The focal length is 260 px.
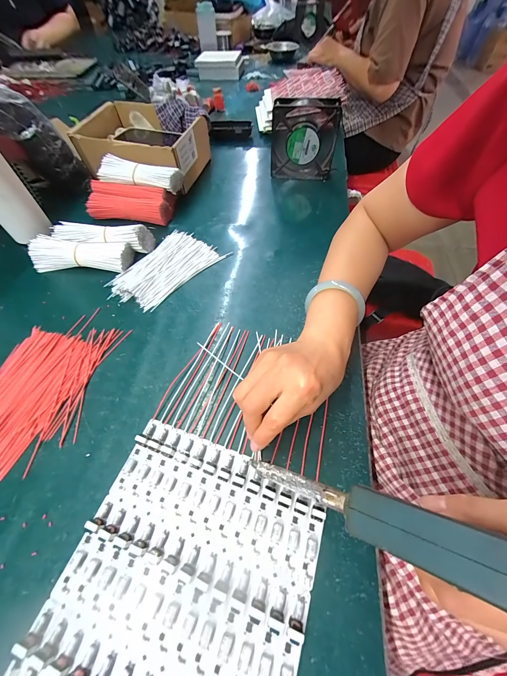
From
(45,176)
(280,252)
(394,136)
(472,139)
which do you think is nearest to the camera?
(472,139)

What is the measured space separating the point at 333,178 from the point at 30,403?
2.058ft

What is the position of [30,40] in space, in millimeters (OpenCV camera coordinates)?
(-1351, -1801, 1567)

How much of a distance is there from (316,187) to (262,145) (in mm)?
209

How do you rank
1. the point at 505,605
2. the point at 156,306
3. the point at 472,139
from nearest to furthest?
the point at 505,605, the point at 472,139, the point at 156,306

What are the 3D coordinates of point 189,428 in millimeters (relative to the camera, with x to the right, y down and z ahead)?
(-68, 96, 276)

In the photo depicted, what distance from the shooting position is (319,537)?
0.725 feet

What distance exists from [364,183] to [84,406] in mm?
1274

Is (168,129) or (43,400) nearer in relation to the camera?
(43,400)

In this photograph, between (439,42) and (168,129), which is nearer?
(168,129)

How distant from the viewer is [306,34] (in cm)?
107.0

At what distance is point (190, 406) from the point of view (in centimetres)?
29.1

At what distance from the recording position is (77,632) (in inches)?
7.61

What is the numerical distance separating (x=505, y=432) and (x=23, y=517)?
40.4 centimetres

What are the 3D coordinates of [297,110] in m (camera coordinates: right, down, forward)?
(0.078, -0.404, 0.460)

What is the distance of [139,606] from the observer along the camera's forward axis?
20.0 cm

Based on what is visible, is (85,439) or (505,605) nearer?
(505,605)

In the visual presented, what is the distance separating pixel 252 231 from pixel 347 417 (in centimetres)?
33.8

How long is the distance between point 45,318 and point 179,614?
38.0cm

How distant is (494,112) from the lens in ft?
0.56

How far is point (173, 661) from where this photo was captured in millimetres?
185

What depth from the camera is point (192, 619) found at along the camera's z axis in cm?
19.4

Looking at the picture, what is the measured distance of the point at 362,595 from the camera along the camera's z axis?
0.20 m
